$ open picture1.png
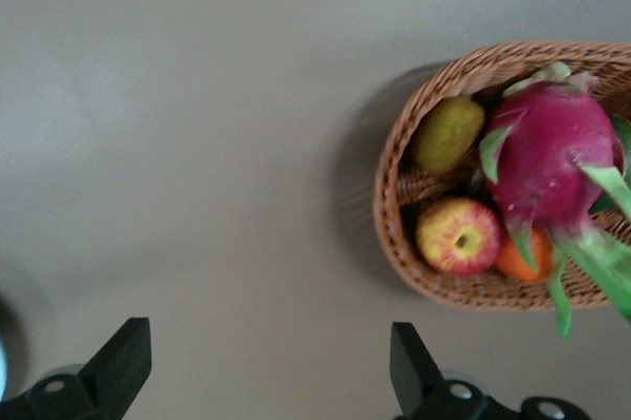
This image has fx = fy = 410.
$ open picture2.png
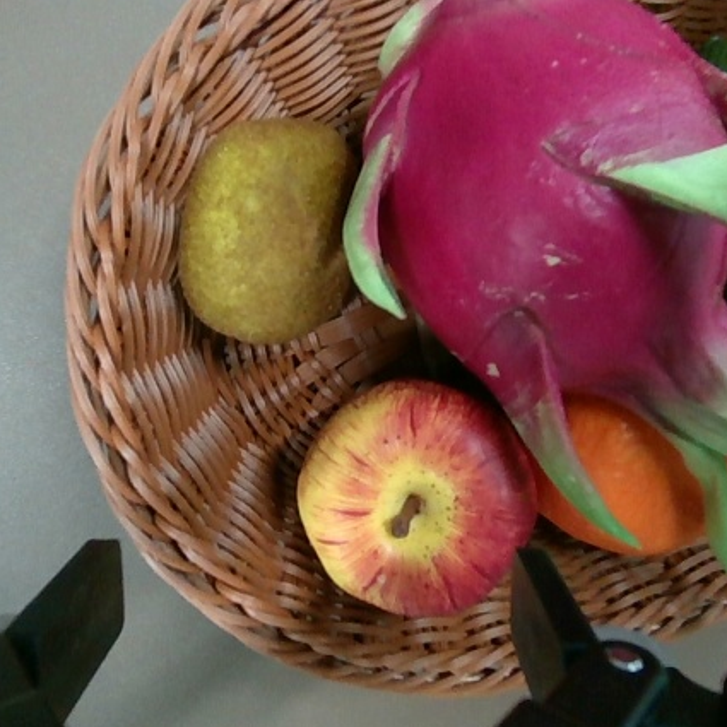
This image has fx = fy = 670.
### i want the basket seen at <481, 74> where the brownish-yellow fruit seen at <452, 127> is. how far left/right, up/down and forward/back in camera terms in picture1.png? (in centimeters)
Left by 3.0 centimetres, down by 4.6 centimetres and back by 1.1 centimetres

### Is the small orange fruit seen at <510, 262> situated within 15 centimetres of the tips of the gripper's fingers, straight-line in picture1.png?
No

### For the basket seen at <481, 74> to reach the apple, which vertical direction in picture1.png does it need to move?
Down

